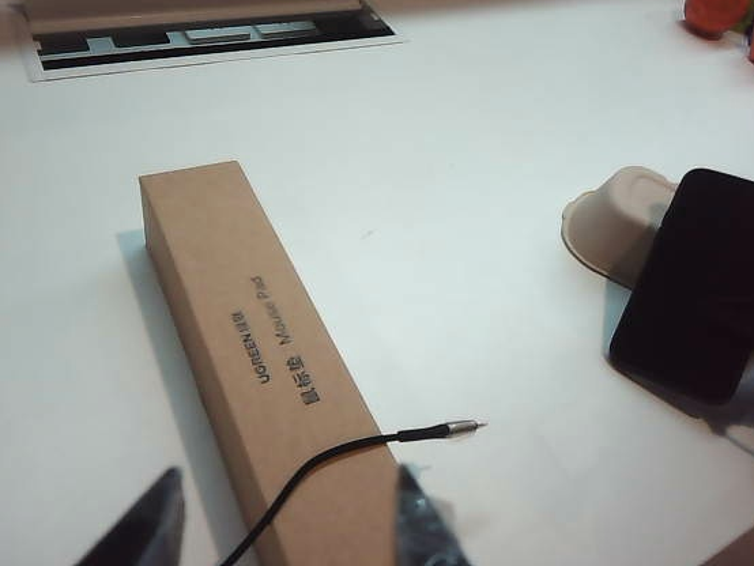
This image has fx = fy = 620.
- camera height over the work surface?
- The camera is at 34.9 centimeters.
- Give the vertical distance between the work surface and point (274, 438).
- It's 6.8 centimeters up.
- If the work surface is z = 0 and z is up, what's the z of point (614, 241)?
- It's 2.3 centimeters up.
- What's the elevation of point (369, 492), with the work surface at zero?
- It's 6.9 centimeters up.
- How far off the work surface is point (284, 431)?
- It's 6.8 centimeters up.
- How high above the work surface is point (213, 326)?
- Its height is 6.7 centimeters.
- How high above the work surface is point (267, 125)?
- It's 0.0 centimeters up.
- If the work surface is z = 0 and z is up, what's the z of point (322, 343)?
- Its height is 6.8 centimeters.
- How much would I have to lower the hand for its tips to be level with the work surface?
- I'd estimate 25.4 centimeters.
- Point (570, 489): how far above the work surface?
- Its height is 0.0 centimeters.
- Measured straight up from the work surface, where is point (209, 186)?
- It's 6.7 centimeters up.
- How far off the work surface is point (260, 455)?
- Its height is 6.8 centimeters.
